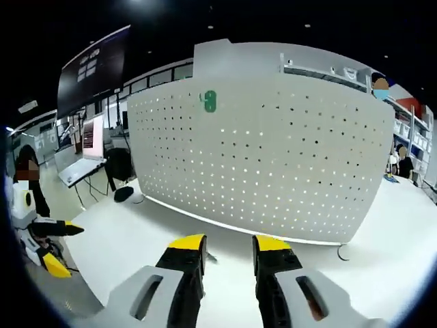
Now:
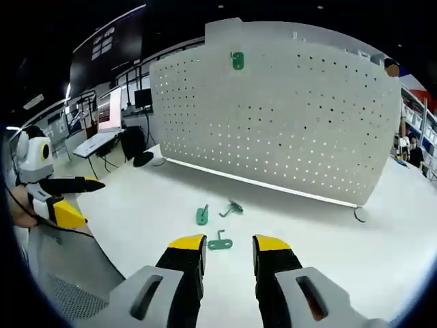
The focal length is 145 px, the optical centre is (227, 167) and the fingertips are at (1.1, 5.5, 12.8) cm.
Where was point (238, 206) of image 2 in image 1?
[212, 256]
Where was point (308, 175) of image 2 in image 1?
[289, 213]
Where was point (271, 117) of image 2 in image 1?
[249, 154]
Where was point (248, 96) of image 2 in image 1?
[222, 137]
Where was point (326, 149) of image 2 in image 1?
[309, 186]
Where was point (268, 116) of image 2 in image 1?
[246, 154]
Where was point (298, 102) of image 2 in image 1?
[276, 139]
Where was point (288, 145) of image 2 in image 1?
[266, 183]
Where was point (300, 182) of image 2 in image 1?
[281, 221]
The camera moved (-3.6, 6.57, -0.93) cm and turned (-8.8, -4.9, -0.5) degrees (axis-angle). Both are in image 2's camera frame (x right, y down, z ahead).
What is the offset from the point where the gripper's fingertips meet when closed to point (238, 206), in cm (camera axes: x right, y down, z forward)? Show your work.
Same point in image 1: (212, 256)
Lens distortion: too large to triangulate
Estimated depth ≈ 30.6 cm
Right of the camera ≈ 2.5 cm
Down from the camera ≈ 8.5 cm
From the fingertips = (right, down, depth) - fingertips = (2.5, 8.5, 30.6) - (1.1, 5.5, 12.8) = (1.4, 3.0, 17.8) cm
Would closing now pinch that exact spot? no
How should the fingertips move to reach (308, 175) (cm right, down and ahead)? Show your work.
Same point in image 1: (289, 213)
Lens distortion: too large to triangulate
Estimated depth ≈ 31.2 cm
Right of the camera ≈ 19.7 cm
Down from the camera ≈ 1.8 cm
From the fingertips = (right, down, depth) - fingertips = (19.7, 1.8, 31.2) - (1.1, 5.5, 12.8) = (18.6, -3.7, 18.4) cm
Would closing now pinch that exact spot? no
